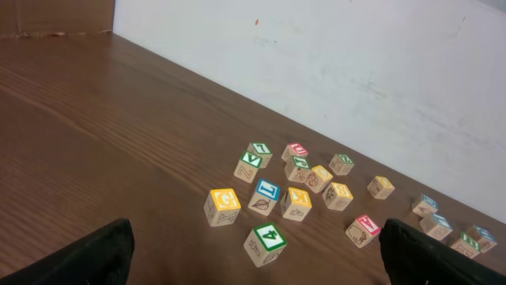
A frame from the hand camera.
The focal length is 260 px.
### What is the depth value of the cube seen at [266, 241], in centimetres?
Around 26.6 centimeters.

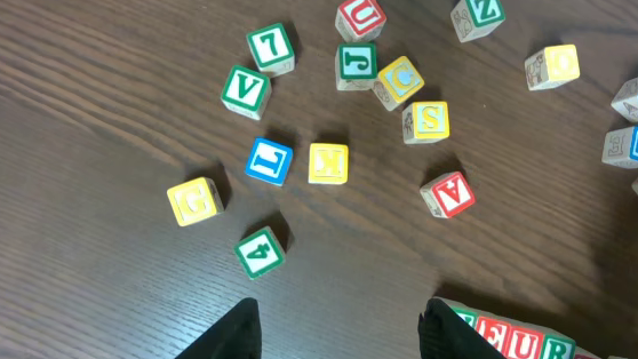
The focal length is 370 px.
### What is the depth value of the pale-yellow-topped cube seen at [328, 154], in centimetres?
Around 29.3 centimeters.

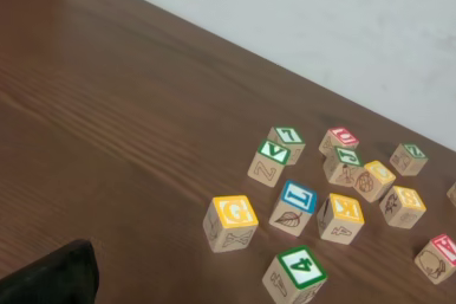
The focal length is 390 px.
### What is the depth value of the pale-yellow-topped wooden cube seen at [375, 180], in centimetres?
Around 40.8 centimeters.

